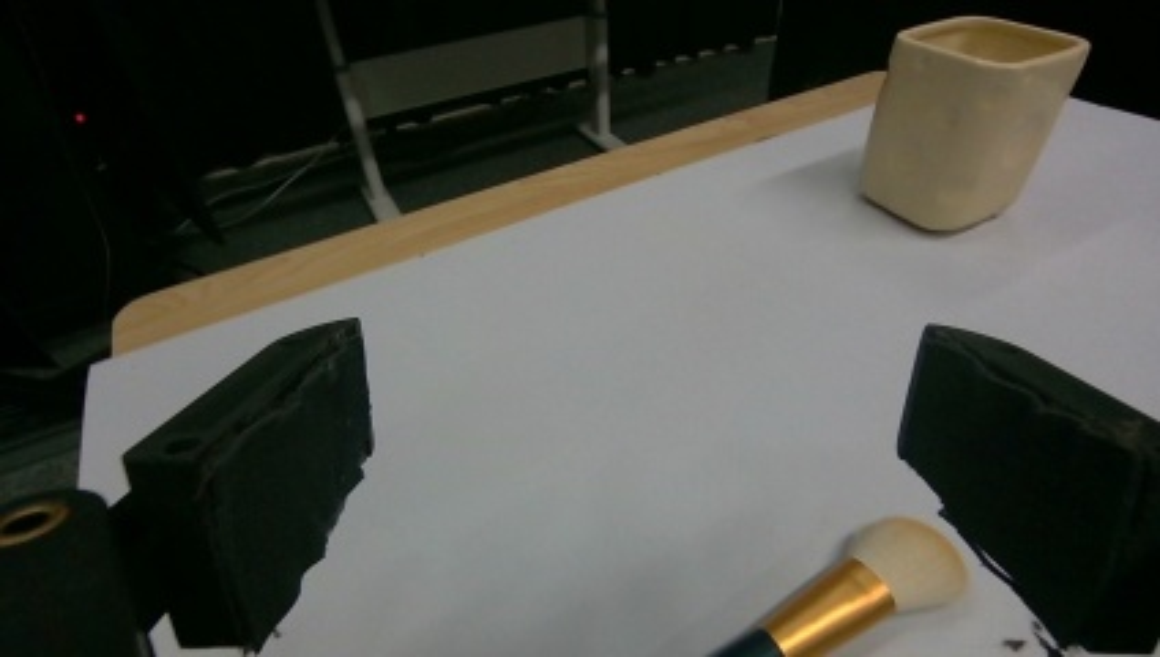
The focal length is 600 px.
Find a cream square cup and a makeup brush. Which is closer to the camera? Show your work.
Cream square cup: at (983, 72), depth ≈ 32.5 cm
Makeup brush: at (901, 573), depth ≈ 20.5 cm
Depths: 20.5 < 32.5
Closer to the camera: makeup brush
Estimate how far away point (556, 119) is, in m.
2.173
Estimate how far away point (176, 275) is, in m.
1.448
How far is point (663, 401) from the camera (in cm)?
29.7
